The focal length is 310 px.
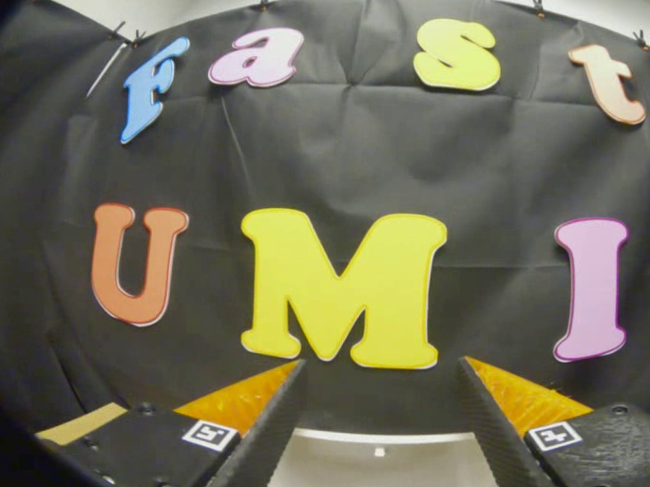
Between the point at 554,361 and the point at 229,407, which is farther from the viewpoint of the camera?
the point at 554,361

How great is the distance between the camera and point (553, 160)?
0.424m

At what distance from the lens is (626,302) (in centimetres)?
34.4

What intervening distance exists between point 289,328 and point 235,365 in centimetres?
15.0

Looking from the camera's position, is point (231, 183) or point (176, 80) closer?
point (231, 183)

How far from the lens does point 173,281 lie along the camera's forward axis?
555mm

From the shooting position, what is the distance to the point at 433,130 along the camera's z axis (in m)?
0.488

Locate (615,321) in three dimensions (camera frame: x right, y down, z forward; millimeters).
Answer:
(511, 178, 342)

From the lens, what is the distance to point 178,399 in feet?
1.768

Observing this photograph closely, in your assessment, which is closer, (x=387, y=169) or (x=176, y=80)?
(x=387, y=169)

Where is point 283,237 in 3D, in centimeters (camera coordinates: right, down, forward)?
(-7.1, -1.0, 51.5)

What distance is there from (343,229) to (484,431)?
1.409ft

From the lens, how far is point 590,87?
1.248ft

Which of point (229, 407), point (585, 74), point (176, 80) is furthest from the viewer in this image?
point (176, 80)

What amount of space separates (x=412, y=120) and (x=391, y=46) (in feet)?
0.762

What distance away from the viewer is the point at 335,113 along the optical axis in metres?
0.529

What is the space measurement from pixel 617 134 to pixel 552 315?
0.460 metres

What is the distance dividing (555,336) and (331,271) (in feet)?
1.370

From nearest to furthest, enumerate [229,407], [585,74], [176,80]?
[229,407] → [585,74] → [176,80]

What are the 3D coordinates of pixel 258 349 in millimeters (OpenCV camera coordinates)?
(-128, 219, 519)

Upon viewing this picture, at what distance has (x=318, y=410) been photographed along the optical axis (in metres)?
0.492

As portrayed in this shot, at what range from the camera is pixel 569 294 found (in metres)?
0.389

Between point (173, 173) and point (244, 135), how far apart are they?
185 mm
